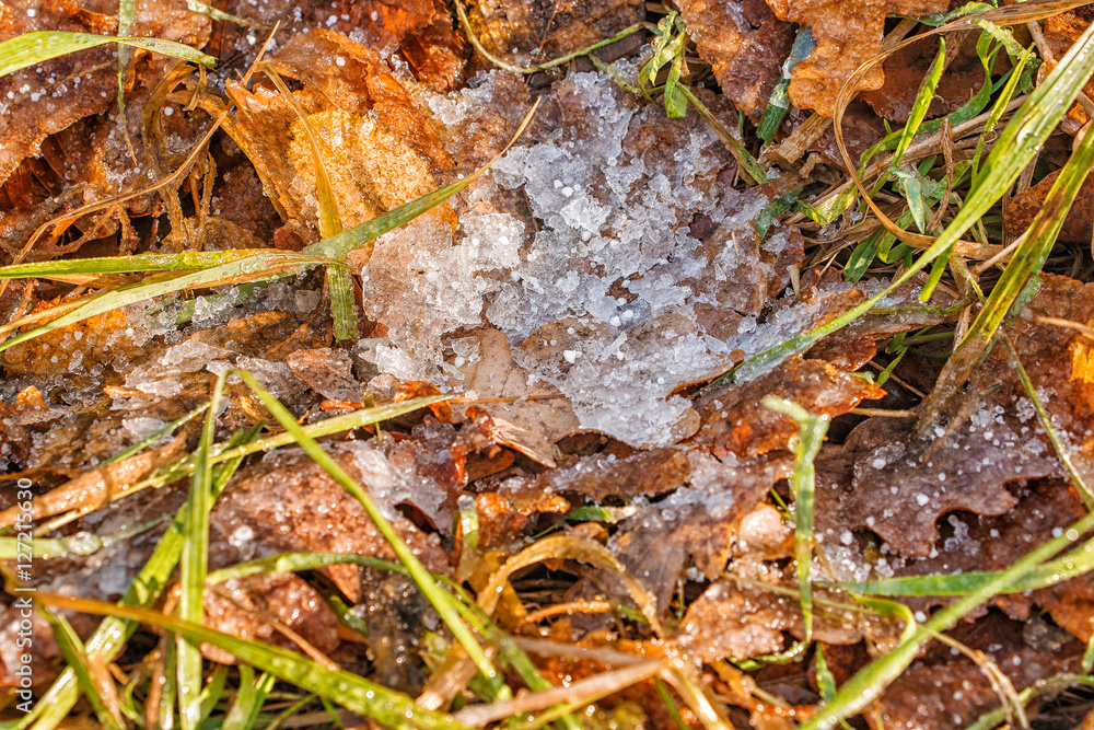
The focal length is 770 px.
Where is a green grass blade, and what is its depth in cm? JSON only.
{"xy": [388, 535], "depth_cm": 12.8}
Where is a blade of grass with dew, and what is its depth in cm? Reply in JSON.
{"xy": [287, 439], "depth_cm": 14.9}
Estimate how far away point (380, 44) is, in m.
0.199
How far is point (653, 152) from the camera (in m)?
0.194
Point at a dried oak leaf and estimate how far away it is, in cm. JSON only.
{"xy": [314, 514], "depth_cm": 14.3}
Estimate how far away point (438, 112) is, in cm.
19.7
